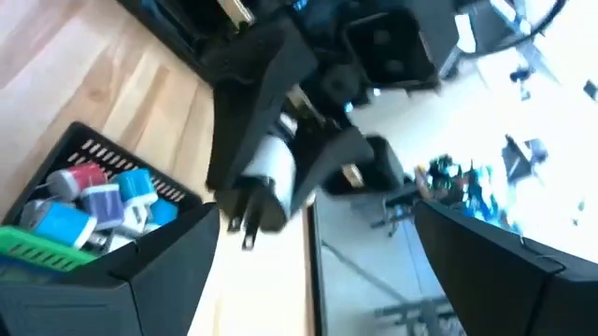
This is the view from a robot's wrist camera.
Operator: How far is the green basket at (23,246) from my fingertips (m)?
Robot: Around 0.227 metres
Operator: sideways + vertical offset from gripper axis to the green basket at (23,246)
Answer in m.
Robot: Left: 0.200 metres, down: 0.070 metres
